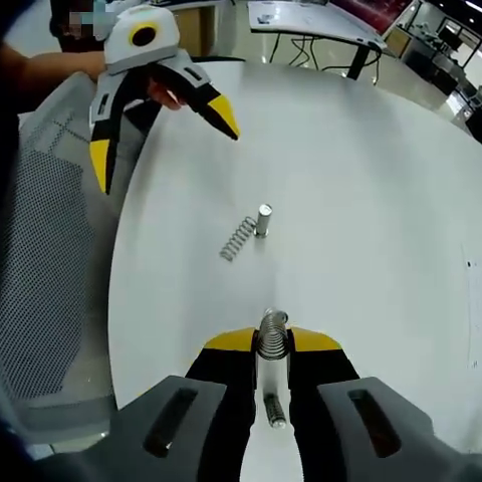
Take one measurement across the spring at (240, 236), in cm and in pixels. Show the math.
True size ≈ 5.5 cm
Endpoints: (224, 258), (253, 219)
Size in pixels = √((253 − 224)² + (258 − 219)²) = 49 px
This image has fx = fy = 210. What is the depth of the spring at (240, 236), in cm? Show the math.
Distance = focal length × true size ÷ size in pixels = 210 × 5.5 ÷ 49 = 23.6 cm
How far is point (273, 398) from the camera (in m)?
0.177
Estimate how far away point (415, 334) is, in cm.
21.3
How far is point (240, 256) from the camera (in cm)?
22.7
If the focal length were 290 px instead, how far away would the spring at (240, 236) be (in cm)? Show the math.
Distance = focal length × true size ÷ size in pixels = 290 × 5.5 ÷ 49 = 32.6 cm
